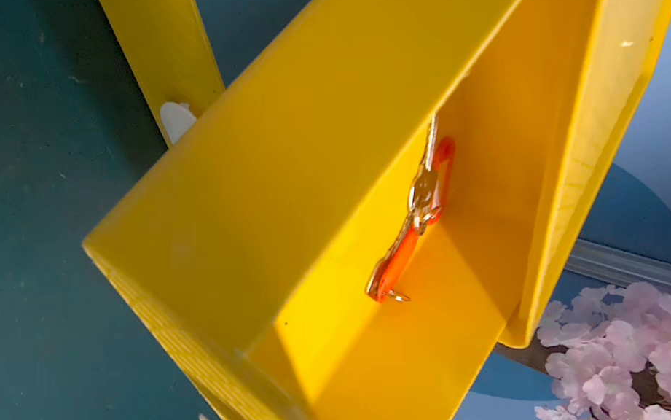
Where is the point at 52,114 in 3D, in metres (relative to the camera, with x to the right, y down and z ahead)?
(-0.154, -0.049, 0.237)

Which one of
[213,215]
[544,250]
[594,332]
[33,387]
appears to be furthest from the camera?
[594,332]

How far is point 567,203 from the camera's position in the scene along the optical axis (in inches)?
9.43

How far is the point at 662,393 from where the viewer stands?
518 millimetres

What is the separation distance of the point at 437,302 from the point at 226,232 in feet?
0.685

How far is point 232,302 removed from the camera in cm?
10.2

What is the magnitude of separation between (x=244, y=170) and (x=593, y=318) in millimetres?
502

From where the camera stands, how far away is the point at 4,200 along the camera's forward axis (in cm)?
22.5

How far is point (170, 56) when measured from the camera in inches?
9.69

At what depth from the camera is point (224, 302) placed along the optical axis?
0.337ft

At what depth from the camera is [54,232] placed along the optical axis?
0.847 feet

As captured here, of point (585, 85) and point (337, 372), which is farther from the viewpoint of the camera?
point (337, 372)

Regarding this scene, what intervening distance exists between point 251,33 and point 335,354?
0.541ft

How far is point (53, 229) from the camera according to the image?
0.257 m

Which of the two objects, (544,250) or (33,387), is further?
(33,387)

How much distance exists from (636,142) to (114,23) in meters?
0.637

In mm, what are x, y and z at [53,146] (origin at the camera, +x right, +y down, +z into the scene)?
(-157, -33, 243)
